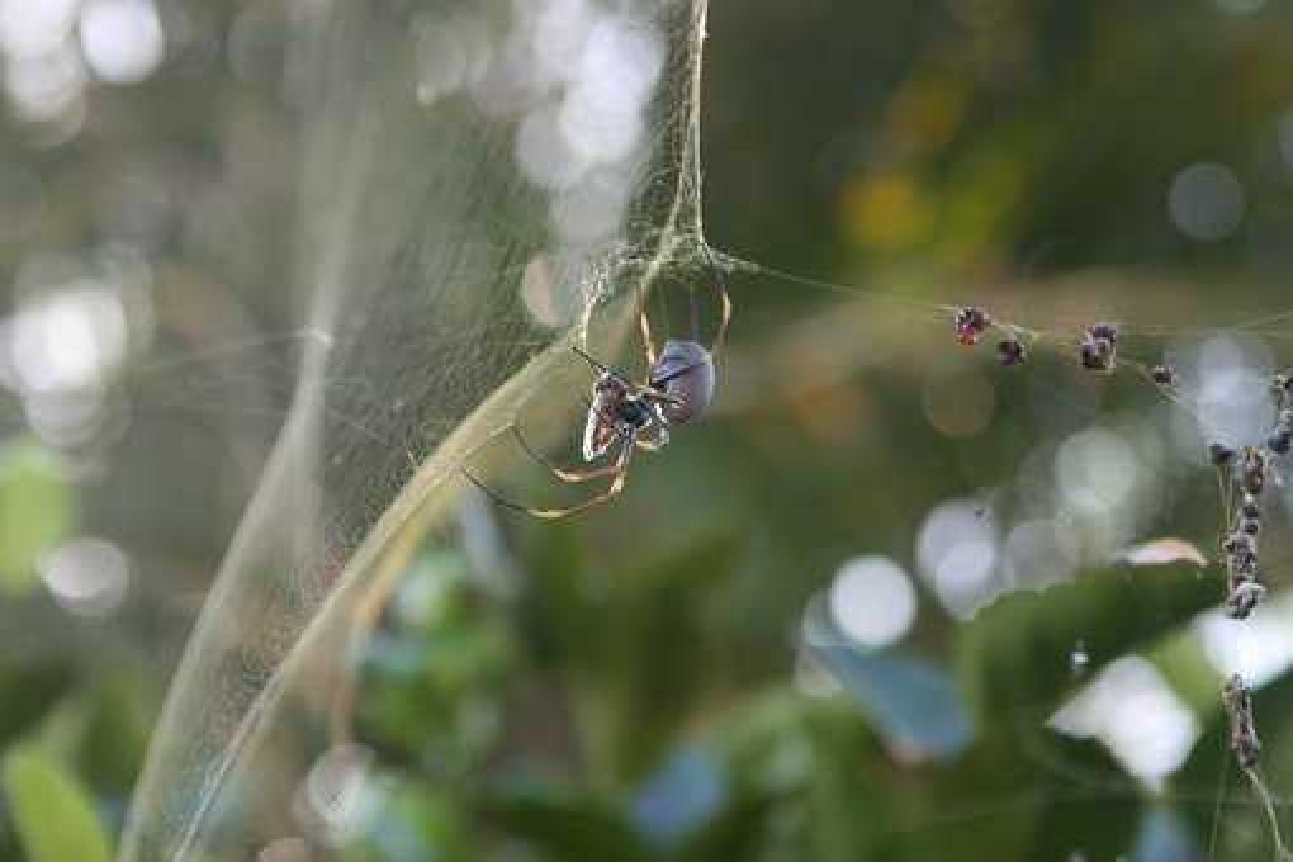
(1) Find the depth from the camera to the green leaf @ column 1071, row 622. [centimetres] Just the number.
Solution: 67.6
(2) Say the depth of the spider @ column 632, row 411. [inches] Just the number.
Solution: 24.3
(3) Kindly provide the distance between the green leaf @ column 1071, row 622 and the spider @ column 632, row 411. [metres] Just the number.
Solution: 0.127
